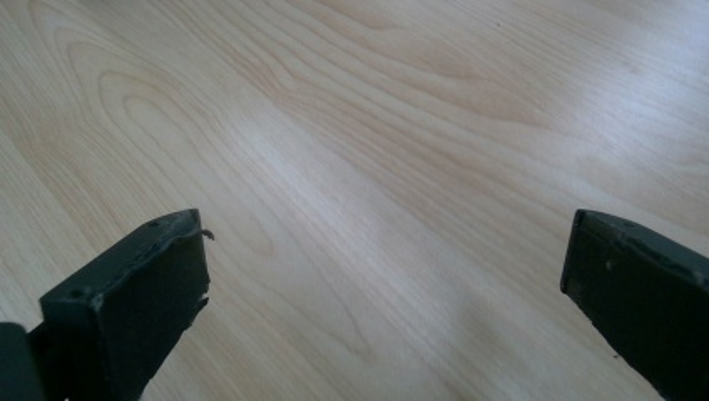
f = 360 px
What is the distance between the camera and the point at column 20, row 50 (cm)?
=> 17.4
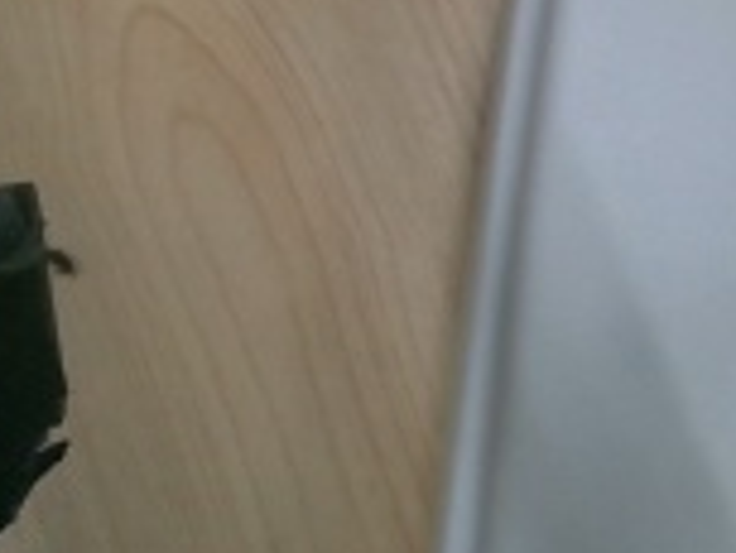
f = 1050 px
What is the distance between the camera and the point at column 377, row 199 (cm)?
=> 19.1
